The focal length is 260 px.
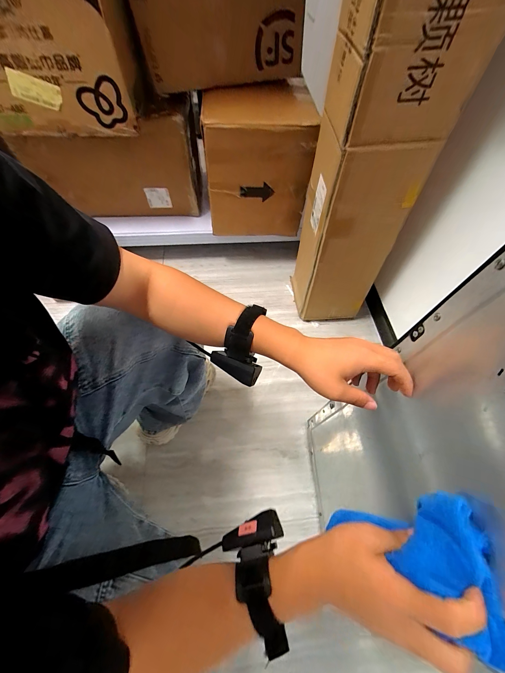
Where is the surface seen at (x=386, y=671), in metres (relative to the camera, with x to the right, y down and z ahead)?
(0.270, 0.674, 0.521)

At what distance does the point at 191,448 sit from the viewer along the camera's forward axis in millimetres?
728

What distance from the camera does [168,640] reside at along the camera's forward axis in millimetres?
238

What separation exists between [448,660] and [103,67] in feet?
3.368

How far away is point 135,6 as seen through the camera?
1.948ft

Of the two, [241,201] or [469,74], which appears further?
[241,201]

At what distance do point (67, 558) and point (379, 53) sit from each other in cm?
82.3

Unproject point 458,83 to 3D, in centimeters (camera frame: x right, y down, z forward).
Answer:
(32.6, -39.9, 41.0)

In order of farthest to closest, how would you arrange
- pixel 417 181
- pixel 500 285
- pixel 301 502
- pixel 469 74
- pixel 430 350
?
pixel 301 502 > pixel 417 181 > pixel 469 74 > pixel 430 350 > pixel 500 285

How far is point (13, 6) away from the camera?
19.16 inches

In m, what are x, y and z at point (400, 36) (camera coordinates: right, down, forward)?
(0.210, -0.424, 0.366)

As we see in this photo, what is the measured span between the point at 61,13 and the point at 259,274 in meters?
0.789

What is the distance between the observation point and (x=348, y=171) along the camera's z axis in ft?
1.668

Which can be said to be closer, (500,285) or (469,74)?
(500,285)

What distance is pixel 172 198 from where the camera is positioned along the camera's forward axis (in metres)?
0.920

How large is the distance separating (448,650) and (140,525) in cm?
42.5

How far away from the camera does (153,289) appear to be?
12.45 inches

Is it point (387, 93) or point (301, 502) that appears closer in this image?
point (387, 93)

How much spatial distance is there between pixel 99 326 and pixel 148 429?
373 millimetres

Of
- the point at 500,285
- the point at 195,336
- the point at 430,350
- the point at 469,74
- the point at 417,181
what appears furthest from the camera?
the point at 417,181

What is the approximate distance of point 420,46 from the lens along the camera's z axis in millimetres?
371

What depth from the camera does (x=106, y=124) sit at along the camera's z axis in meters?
0.650

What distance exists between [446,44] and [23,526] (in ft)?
2.604
